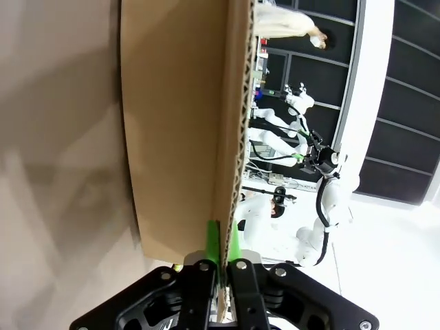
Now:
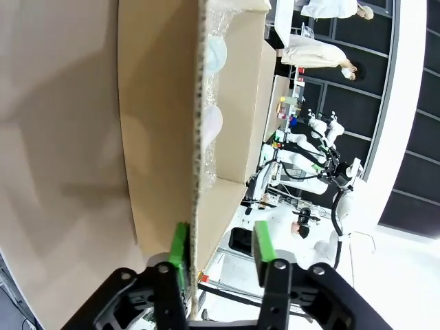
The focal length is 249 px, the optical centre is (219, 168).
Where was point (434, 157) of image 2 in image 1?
[406, 123]
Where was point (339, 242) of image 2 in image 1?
[326, 233]
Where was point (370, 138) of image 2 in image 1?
[339, 107]
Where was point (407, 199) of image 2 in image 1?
[381, 166]
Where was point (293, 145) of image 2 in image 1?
[261, 121]
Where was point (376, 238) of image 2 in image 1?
[352, 207]
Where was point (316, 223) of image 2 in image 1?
[292, 202]
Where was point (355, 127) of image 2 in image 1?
[322, 97]
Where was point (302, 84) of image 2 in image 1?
[266, 55]
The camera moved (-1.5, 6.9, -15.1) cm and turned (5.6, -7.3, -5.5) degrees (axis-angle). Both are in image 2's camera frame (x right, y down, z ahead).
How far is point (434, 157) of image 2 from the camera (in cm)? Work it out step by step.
Same point in image 1: (406, 123)
Lens distortion: too large to triangulate
Depth ≈ 359.2 cm
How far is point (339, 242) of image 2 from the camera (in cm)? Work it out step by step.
Same point in image 1: (326, 233)
Lens distortion: too large to triangulate
Depth ≈ 98.4 cm
